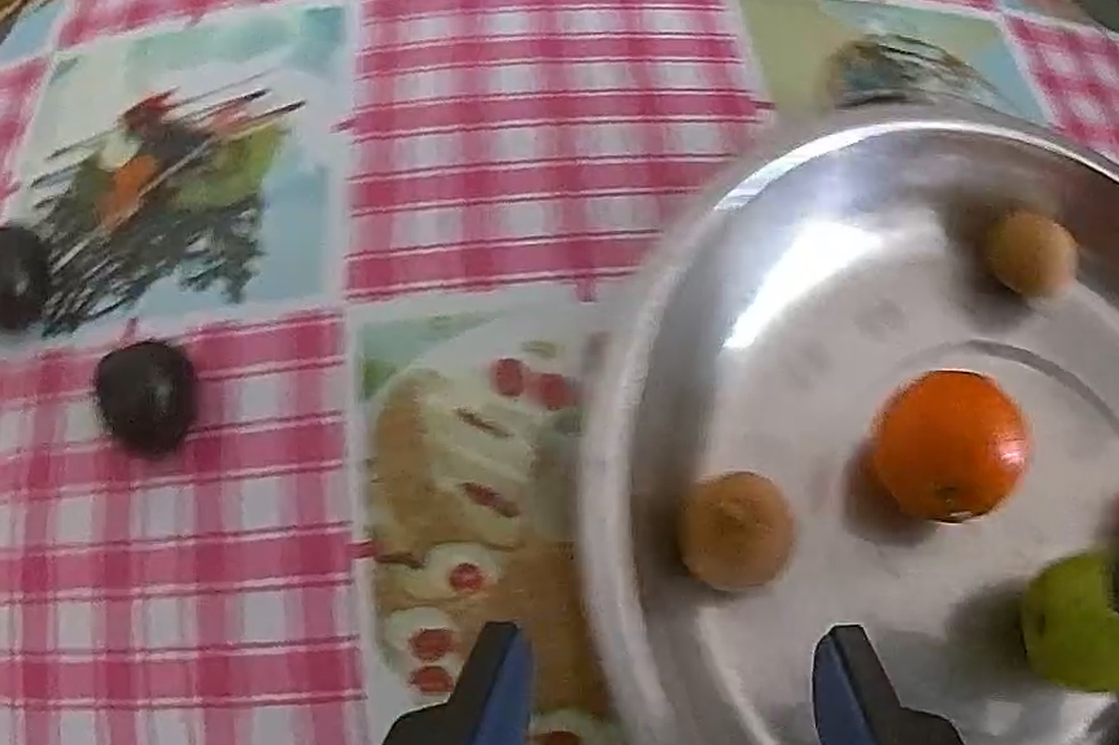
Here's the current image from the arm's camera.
Question: How wide does the orange at (949, 447) measure? Answer in centimetres.
Answer: Around 4 cm.

Question: Of the two, the round metal plate and the green fruit at (1079, 640), which is closest to the camera?
Answer: The green fruit.

Question: How far back from the lens is the orange at (949, 447)? Answer in centimetres.
Answer: Around 17 cm.

